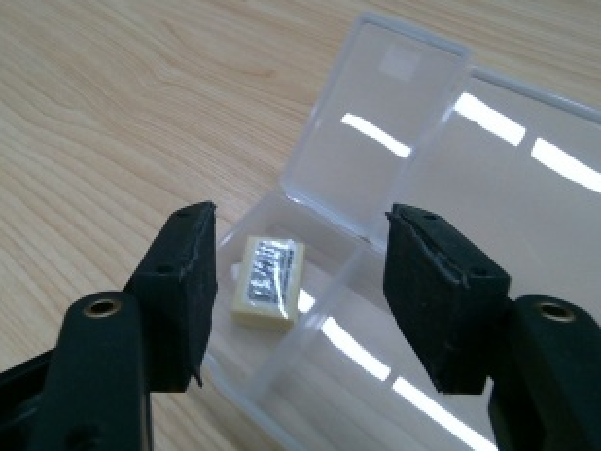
The camera is separated from point (2, 214) by 182 mm.
Between point (485, 49) and point (10, 185), the greater distance from the camera belongs to point (485, 49).
Going straight from point (86, 253) to point (43, 199) covers 42 mm.
Seen from the camera, point (43, 199) lies at a depth of 188 mm.
Point (384, 35) appears at a camera distance of 151 mm.
Between point (267, 63) and point (86, 253), the one lying at greater depth is point (267, 63).
